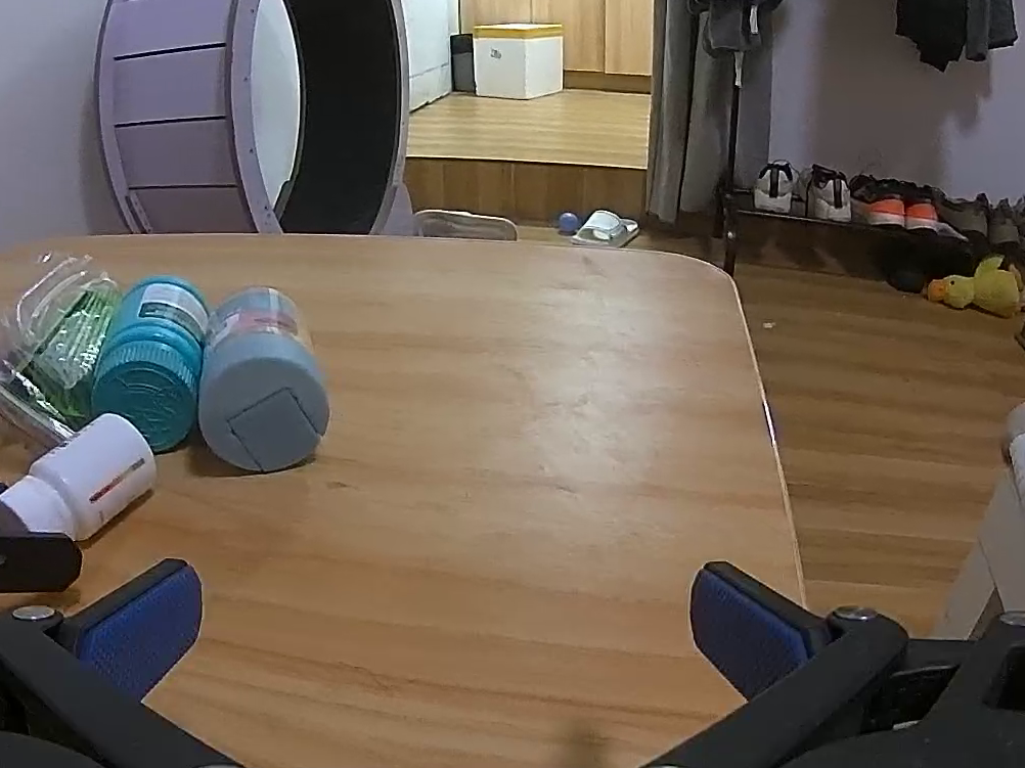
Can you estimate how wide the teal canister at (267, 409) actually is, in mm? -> 45 mm
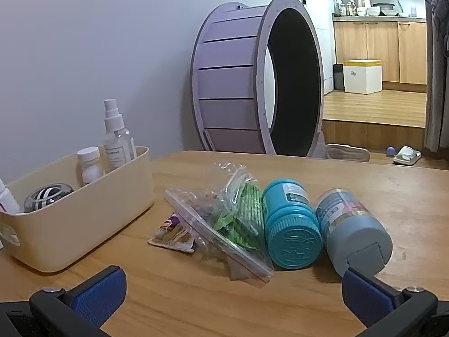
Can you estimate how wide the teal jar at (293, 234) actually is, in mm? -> 44 mm
